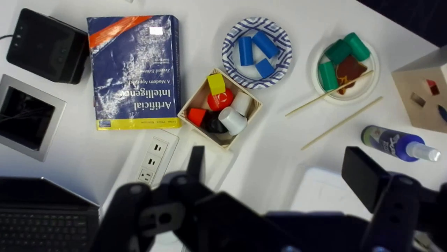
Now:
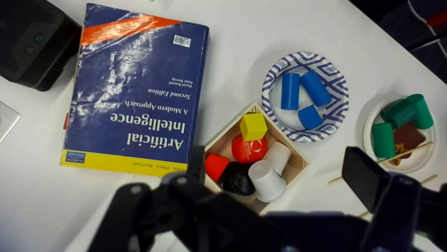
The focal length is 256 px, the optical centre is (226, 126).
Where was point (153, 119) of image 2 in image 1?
[147, 90]
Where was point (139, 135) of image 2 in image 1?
[141, 103]
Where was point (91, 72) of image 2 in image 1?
[101, 65]
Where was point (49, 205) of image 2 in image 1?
[98, 157]
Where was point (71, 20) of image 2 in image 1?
[80, 32]
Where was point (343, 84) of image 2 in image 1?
[285, 38]
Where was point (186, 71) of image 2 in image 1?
[163, 52]
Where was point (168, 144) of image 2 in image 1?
[161, 106]
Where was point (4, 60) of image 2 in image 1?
[47, 69]
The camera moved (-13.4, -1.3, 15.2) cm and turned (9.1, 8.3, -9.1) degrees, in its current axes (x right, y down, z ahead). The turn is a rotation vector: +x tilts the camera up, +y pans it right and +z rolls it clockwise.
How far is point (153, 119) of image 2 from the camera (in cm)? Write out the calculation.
Same point in image 1: (147, 90)
Lens distortion: small
Corrected for the turn = (147, 90) rotated by (-9.1, -8.3, 9.1) degrees = (110, 114)
Disparity in x = 110 - 153 = -43 px
Pixels from centre = 110 - 226 = -116 px
Depth = (focal length * move right - pixels from centre * move ahead) / disparity = (256 * (-13.4) - (-116) * 15.2) / (-43) = (-3430.4 - (-1763.2)) / (-43) = -1667.2 / (-43) = 38.8 cm
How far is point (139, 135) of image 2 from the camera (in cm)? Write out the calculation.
Same point in image 1: (141, 103)
Lens distortion: small
Corrected for the turn = (141, 103) rotated by (-9.1, -8.3, 9.1) degrees = (100, 127)
Disparity in x = 100 - 139 = -39 px
Pixels from centre = 100 - 226 = -126 px
Depth = (focal length * move right - pixels from centre * move ahead) / disparity = (256 * (-13.4) - (-126) * 15.2) / (-39) = (-3430.4 - (-1915.2)) / (-39) = -1515.2 / (-39) = 38.9 cm
